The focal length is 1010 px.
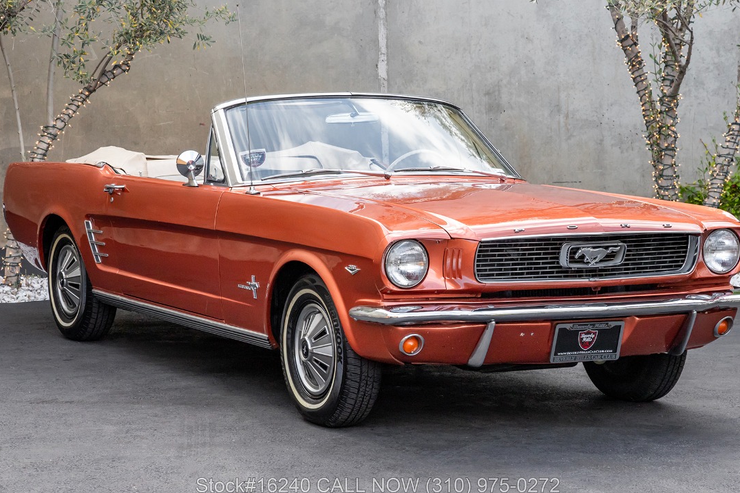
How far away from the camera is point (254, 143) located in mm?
5120

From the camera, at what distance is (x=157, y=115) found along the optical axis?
13053mm

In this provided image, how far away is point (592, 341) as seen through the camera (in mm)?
4057

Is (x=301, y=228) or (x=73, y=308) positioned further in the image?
(x=73, y=308)

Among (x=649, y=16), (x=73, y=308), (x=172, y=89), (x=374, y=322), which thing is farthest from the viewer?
(x=172, y=89)

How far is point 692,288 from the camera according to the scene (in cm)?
438

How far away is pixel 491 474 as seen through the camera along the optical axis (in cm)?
375

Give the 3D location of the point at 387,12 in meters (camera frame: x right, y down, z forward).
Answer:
(0.23, -3.16, 13.64)

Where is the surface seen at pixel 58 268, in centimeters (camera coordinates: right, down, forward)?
(-206, 15, 671)

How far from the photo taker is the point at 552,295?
408cm

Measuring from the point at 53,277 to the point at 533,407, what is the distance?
3.54 m

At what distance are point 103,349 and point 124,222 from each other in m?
0.97

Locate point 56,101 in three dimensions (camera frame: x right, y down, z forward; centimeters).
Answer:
(-399, -184, 1288)

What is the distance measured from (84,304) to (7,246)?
3.23 metres

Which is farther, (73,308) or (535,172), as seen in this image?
(535,172)

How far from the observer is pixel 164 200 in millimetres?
5371

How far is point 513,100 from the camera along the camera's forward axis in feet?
43.7

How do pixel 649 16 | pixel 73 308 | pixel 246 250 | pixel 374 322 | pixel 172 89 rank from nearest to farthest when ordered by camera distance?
pixel 374 322
pixel 246 250
pixel 73 308
pixel 649 16
pixel 172 89

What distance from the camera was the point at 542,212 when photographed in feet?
13.6

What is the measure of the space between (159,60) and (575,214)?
9816 millimetres

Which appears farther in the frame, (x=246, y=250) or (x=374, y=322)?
(x=246, y=250)

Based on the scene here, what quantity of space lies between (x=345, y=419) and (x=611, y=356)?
3.72ft

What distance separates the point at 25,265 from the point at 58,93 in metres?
2.61
